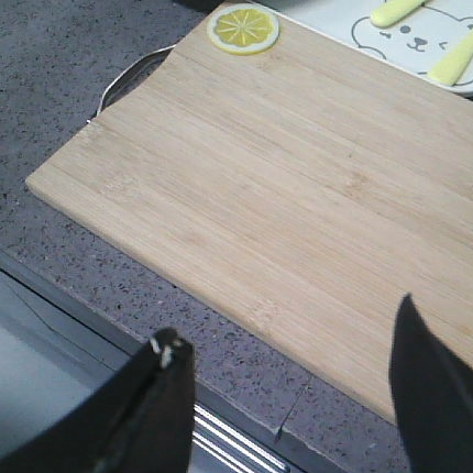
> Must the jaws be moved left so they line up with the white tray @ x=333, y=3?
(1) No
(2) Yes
(1)
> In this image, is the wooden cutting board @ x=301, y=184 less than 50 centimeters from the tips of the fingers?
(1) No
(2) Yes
(2)
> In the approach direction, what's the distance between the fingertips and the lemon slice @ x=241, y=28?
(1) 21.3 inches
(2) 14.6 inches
(2)
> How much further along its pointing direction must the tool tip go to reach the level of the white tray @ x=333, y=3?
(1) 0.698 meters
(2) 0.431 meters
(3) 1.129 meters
(2)
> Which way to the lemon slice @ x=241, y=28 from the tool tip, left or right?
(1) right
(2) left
(2)
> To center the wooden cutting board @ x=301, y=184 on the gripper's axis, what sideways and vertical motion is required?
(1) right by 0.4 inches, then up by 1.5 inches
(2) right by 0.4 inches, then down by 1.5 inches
(2)
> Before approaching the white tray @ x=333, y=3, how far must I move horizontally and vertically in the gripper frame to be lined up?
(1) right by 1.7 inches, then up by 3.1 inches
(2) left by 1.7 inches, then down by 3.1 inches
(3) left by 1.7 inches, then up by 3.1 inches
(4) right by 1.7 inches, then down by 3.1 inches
(1)
